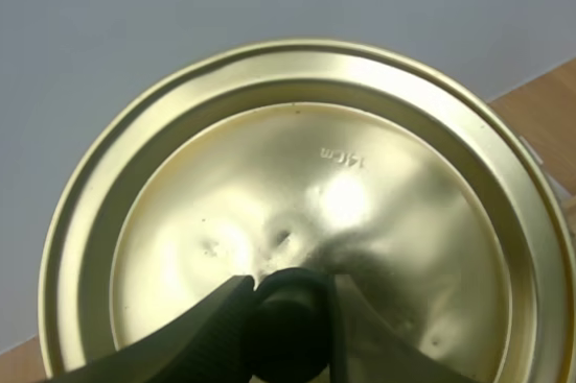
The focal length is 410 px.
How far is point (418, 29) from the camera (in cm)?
34.4
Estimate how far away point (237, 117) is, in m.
0.144
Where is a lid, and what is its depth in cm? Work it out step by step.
Position in the image: (328, 157)
Edge pixels: (65, 191), (574, 257)
Size in the image = √((574 - 65)² + (257 - 191)²) = 513 px
Real size ≈ 16.7 cm
Depth = focal length · real size / size in the image = 410 · 16.7 / 513 = 13.3 cm
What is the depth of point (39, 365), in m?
0.393
